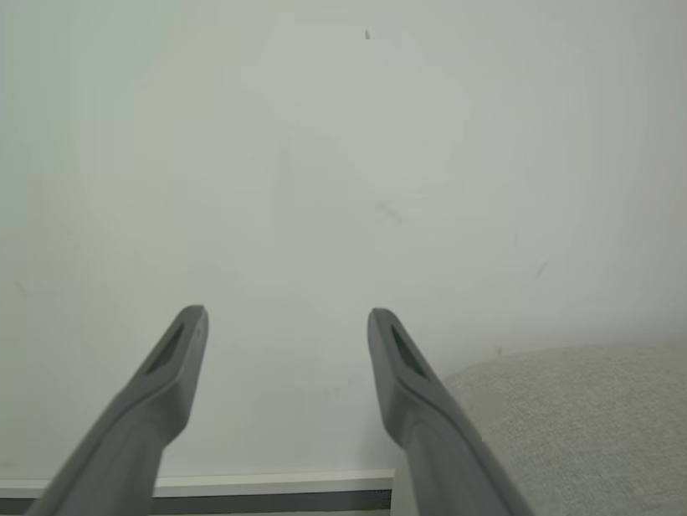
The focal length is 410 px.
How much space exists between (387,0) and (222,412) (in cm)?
48.3

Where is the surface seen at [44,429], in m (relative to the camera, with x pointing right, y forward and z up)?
(-0.411, 0.489, -0.235)

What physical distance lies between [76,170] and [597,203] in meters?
0.533

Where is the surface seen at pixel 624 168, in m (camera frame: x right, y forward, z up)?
(0.275, 0.437, 0.087)

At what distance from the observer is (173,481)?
1.736 feet

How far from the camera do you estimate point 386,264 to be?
45.2cm

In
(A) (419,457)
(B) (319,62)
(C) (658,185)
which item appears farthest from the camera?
(C) (658,185)

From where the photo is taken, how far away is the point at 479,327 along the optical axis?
0.488 m

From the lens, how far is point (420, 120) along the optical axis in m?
0.406

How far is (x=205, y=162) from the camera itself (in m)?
0.400

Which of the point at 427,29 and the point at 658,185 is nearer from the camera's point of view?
the point at 427,29

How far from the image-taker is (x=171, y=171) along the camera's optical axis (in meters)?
0.398

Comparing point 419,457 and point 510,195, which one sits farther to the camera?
point 510,195

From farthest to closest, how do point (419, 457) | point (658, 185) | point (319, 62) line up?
point (658, 185) → point (319, 62) → point (419, 457)

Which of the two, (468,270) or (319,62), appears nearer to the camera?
(319,62)

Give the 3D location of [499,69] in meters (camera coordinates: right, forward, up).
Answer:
(0.138, 0.398, 0.170)

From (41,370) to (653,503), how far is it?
0.597 metres

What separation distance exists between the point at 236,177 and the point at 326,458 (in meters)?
0.393

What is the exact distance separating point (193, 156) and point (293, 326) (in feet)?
0.703

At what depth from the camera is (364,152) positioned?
1.348 feet

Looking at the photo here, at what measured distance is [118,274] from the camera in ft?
1.403

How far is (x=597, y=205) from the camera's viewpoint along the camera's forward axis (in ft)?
1.472

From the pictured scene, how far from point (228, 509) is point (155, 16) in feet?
2.028
